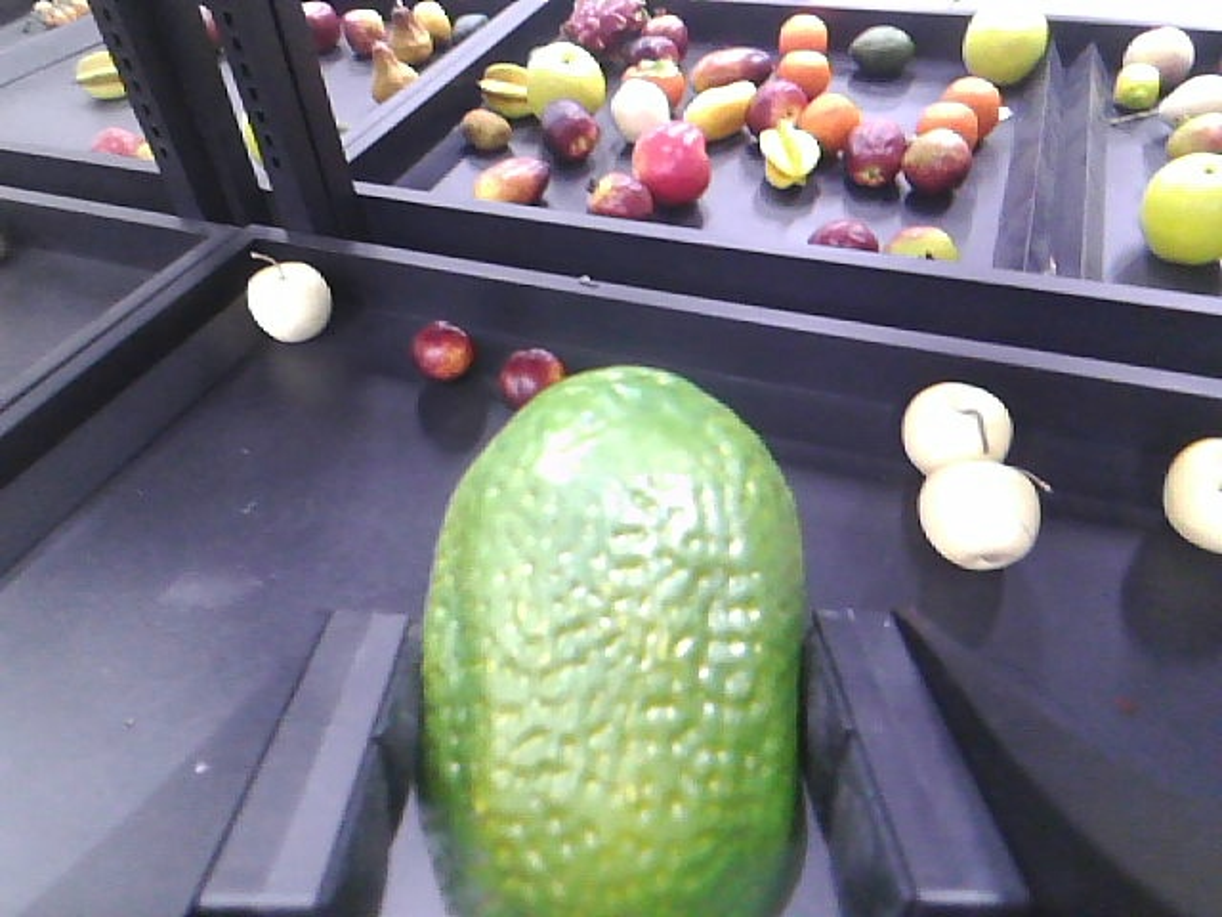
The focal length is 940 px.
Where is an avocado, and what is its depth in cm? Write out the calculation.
Location: (611, 610)
Edges: (422, 641), (802, 641)
Apparent size = 802 − 422 = 380 px
Actual size ≈ 4.9 cm
Depth = focal length × actual size / apparent size = 940 × 4.9 / 380 = 12.1 cm
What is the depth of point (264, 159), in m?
0.97
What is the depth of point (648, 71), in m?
1.26
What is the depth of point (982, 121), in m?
1.15
